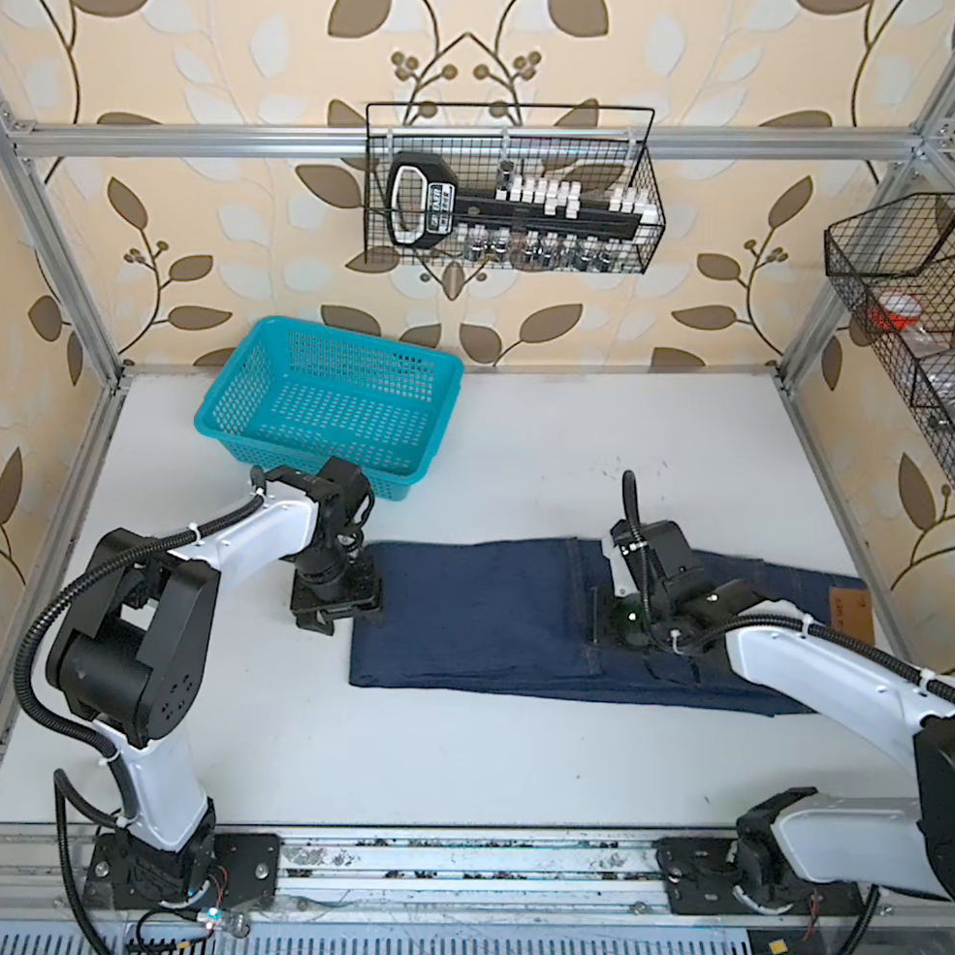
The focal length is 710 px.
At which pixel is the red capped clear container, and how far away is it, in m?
(899, 310), 0.823 m
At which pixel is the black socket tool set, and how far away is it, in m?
(512, 219), 0.860 m
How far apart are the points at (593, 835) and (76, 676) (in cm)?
58.8
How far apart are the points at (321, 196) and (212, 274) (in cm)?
22.4
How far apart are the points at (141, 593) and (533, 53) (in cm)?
75.9
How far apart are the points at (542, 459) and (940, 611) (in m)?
0.56
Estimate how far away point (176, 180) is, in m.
0.99
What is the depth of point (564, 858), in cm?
77.0
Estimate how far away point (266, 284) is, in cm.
112.4
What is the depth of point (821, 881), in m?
0.61
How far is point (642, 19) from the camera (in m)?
0.83
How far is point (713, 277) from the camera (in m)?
1.13
